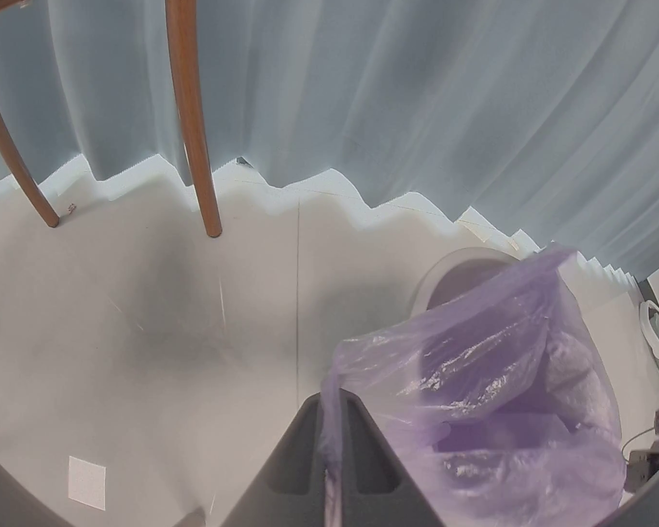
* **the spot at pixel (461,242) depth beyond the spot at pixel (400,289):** 14 cm.
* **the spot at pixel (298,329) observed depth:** 37 cm.
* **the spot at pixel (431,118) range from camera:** 35 cm.
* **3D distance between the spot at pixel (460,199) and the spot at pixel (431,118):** 24 cm.
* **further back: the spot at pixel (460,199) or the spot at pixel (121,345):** The spot at pixel (460,199).
